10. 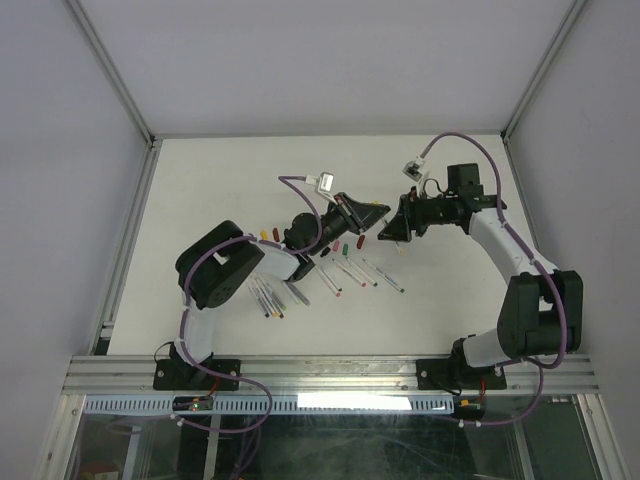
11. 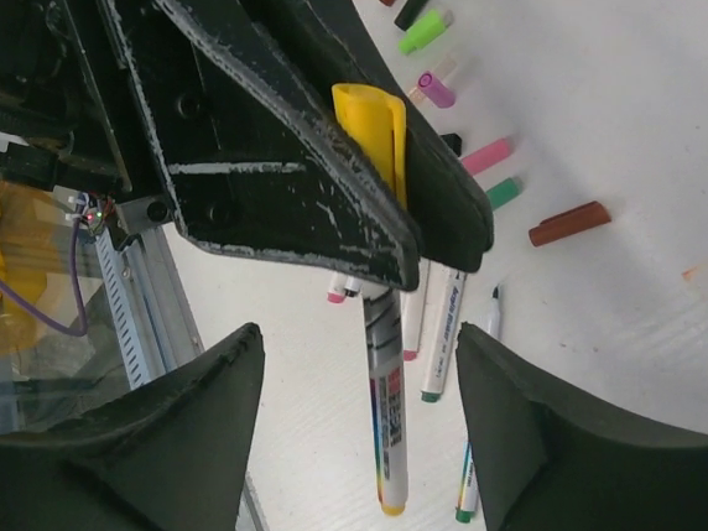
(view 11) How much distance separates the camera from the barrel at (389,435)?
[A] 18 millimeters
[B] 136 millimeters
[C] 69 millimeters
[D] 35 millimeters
[B] 136 millimeters

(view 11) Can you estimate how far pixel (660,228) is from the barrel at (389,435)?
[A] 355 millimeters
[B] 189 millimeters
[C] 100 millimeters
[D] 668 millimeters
[B] 189 millimeters

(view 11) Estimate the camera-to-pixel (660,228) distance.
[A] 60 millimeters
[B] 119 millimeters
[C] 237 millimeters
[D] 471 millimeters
[C] 237 millimeters

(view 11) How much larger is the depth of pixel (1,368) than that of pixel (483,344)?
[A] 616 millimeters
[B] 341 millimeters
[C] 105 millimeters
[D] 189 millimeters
[A] 616 millimeters

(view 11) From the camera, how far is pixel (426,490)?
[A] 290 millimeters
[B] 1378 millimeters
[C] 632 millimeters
[A] 290 millimeters

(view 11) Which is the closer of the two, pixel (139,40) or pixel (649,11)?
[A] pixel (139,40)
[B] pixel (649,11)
[A] pixel (139,40)

